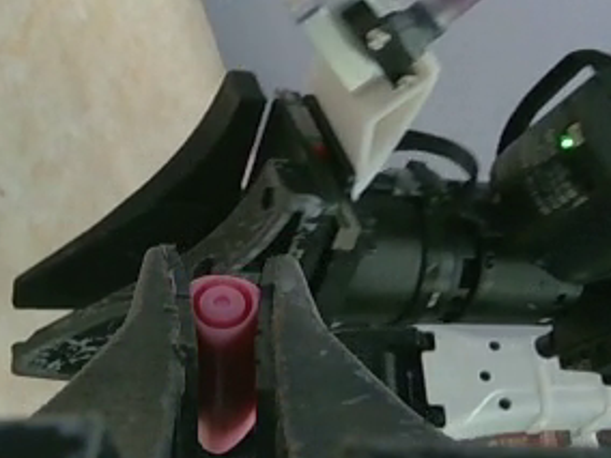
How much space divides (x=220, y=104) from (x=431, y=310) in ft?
0.345

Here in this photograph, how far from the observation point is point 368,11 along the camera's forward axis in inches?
9.37

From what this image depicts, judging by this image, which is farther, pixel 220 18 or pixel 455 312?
pixel 220 18

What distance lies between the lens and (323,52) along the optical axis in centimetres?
24.3

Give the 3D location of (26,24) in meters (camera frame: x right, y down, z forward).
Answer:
(-0.159, -0.117, 0.461)

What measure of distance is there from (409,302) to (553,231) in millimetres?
54

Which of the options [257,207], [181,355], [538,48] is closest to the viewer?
[181,355]

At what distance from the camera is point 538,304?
0.323 meters

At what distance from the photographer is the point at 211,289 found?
119mm

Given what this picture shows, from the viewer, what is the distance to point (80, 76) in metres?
0.506

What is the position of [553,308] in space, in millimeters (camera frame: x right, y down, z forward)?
(94, 30, 332)

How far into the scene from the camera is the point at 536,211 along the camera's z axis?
28.7cm

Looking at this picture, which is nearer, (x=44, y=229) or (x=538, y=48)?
(x=44, y=229)

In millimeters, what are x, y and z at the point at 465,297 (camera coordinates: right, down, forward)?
(56, 24, 308)

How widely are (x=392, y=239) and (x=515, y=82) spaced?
0.513 metres

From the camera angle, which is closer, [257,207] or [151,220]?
[257,207]

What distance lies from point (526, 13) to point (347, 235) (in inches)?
21.00

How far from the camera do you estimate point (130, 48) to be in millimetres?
577

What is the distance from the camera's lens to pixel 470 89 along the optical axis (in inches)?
30.17

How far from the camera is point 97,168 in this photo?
509 millimetres

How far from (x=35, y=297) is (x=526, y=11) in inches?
21.65

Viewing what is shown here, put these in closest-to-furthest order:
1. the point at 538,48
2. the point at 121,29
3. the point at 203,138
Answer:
1. the point at 203,138
2. the point at 121,29
3. the point at 538,48

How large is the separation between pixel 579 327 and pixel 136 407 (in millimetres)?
287
